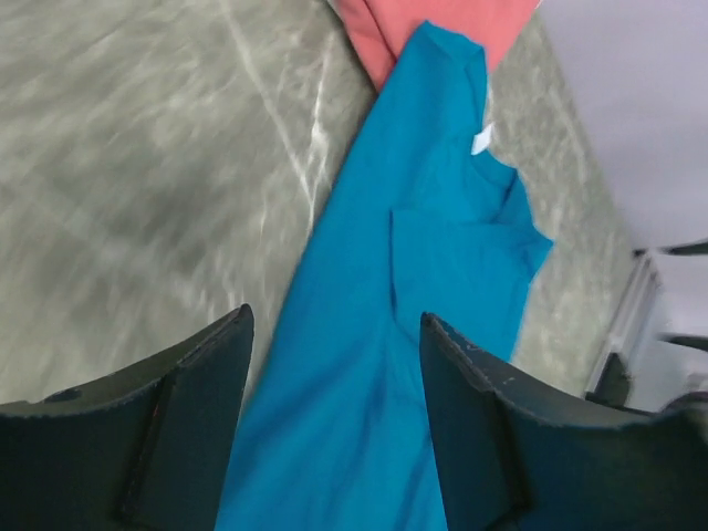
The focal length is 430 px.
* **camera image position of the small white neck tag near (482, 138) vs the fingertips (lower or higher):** Higher.
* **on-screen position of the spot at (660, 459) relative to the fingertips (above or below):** Below.
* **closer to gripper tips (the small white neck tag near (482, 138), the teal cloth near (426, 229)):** The teal cloth.
